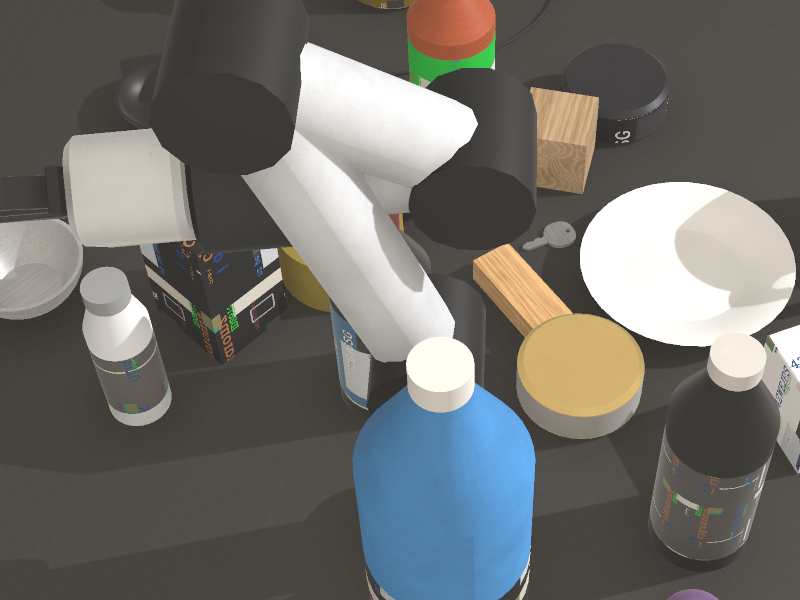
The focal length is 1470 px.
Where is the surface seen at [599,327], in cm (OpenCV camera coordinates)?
(13.6, 1.9, 99.7)

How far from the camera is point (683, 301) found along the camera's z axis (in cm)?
104.6

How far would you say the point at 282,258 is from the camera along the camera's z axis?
104.6cm

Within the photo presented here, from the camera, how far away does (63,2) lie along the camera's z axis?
50.58 inches

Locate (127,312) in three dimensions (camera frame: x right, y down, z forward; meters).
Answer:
(-0.172, 0.008, 0.928)

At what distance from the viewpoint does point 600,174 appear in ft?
3.711

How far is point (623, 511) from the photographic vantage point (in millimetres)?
948

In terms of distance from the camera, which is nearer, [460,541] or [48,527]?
[460,541]

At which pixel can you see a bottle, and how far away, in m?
(123, 348), 0.937 m

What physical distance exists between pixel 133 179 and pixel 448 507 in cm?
21.1

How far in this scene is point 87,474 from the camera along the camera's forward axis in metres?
0.983

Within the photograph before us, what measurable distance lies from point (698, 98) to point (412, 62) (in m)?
0.238

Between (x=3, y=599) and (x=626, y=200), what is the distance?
52.1cm

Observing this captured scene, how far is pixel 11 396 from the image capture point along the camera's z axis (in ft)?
3.363

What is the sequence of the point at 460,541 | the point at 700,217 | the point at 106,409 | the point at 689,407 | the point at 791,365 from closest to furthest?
the point at 460,541
the point at 689,407
the point at 791,365
the point at 106,409
the point at 700,217

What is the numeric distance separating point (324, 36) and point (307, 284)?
292mm

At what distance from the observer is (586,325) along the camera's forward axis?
99.8 cm

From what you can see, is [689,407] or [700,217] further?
[700,217]
